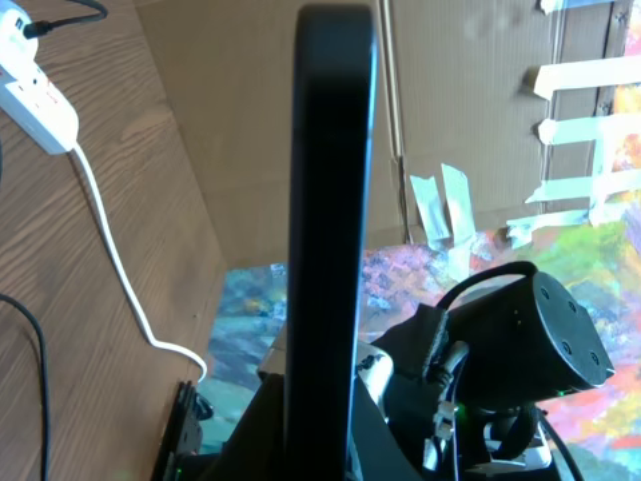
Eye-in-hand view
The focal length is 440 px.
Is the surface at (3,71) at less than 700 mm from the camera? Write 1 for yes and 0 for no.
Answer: 1
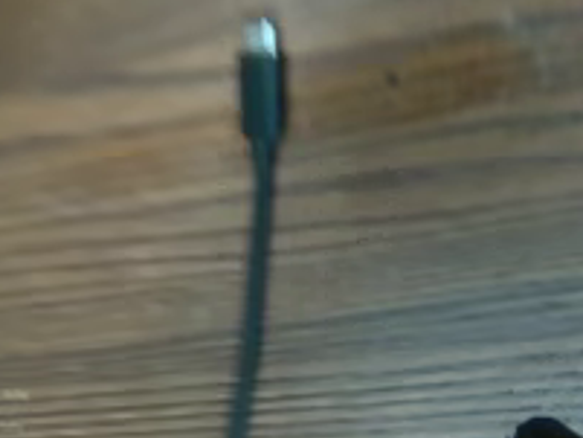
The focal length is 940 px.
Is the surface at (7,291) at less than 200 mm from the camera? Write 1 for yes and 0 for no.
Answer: 0
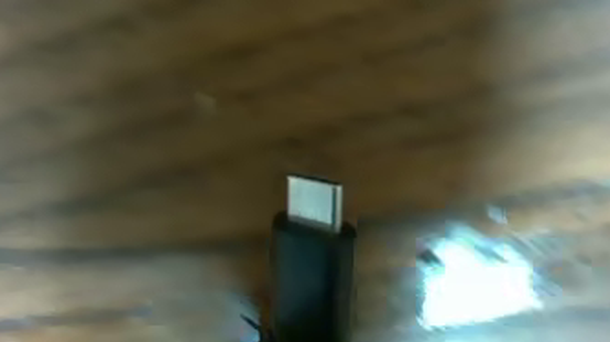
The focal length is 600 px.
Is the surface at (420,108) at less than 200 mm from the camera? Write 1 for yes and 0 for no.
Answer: 1
